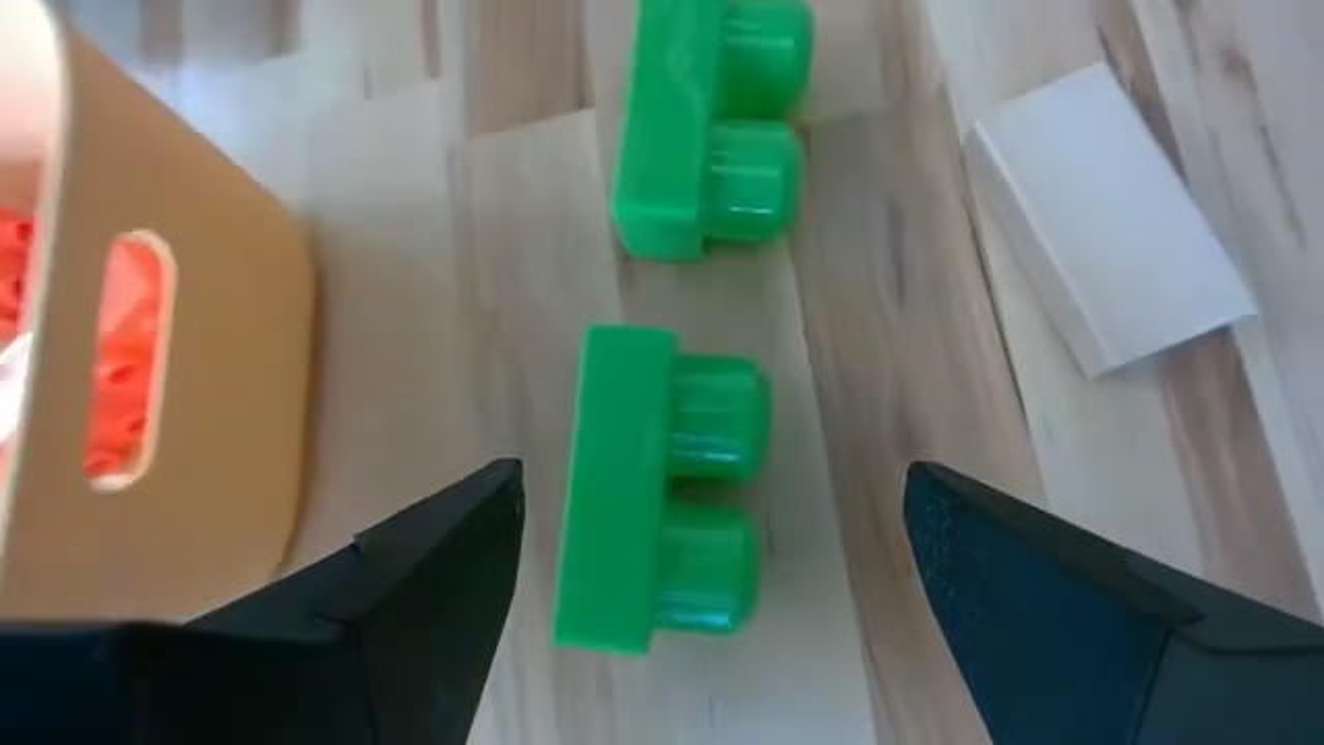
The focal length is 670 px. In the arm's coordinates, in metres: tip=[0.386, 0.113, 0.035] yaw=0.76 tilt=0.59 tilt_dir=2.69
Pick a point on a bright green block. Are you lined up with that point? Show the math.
Bright green block: at (710, 166)
Going straight down, the gripper lands at: (760, 500)
Offset right in the image ≈ -0.005 m
Offset up in the image ≈ 0.070 m
Image right, in the arm's axes = (cos(yaw), sin(yaw)) = (cos(0.76), sin(0.76)) = (0.725, 0.689)
Image up, in the arm's axes = (-sin(yaw), cos(yaw)) = (-0.689, 0.725)
Move = offset right * image right + offset up * image up = -0.005 * (0.725, 0.689) + 0.070 * (-0.689, 0.725) = (-0.052, 0.047) m
New position = tip + move = (0.386, 0.113) + (-0.052, 0.047) = (0.334, 0.160) m
Length of the move = sqrt((-0.052)^2 + 0.047^2) = 0.070 m
Lined up (within 0.02 m)? 0.070 >= 0.02, so no
